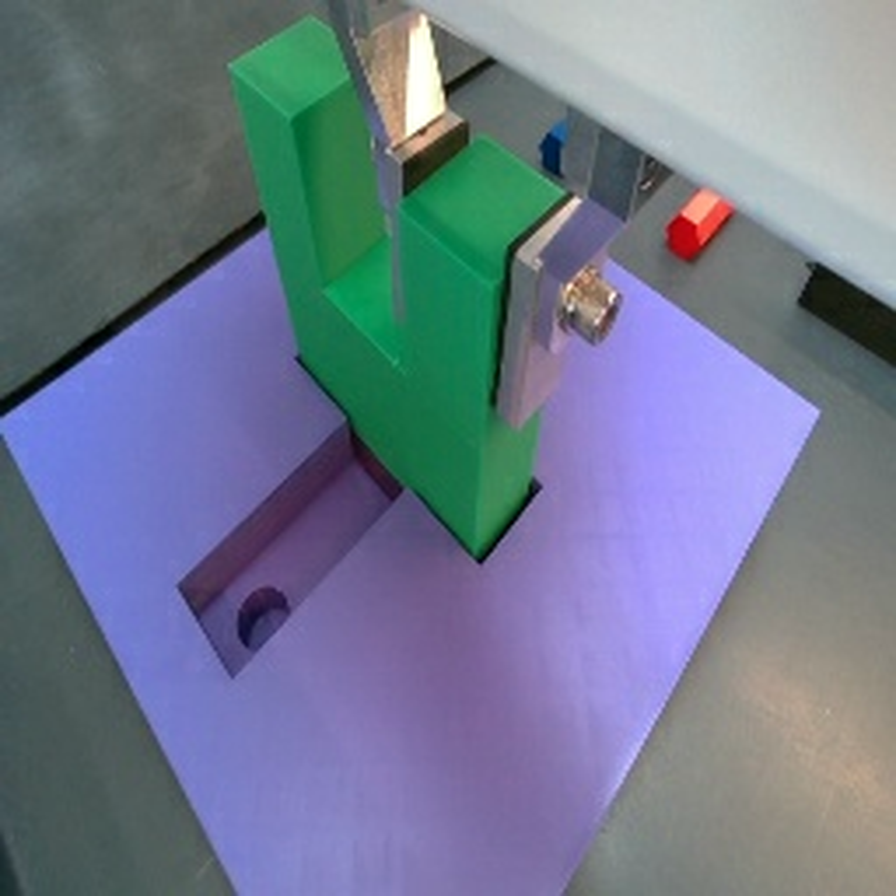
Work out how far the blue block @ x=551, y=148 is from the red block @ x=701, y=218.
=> ~10.7 cm
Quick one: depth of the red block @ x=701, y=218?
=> ~32.3 cm
